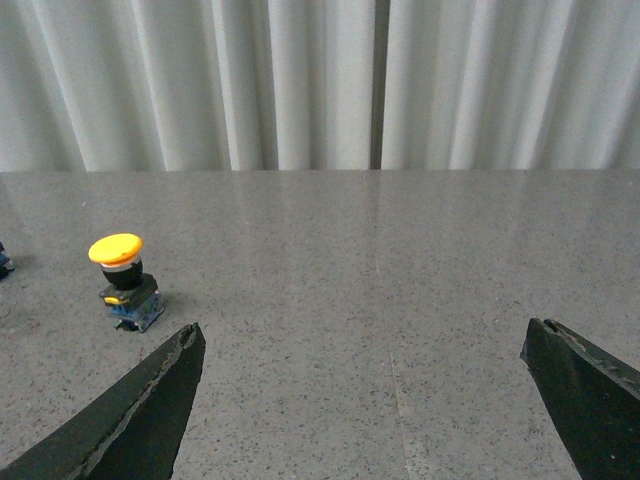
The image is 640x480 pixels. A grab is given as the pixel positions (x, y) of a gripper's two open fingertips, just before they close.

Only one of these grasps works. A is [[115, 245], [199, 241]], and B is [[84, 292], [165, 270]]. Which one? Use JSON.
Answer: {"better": "B", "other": "misses"}

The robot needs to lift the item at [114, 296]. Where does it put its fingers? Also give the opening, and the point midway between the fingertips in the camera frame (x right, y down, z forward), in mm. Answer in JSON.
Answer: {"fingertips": [[87, 306], [164, 253]], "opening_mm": 81, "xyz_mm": [-155, 27, 323]}

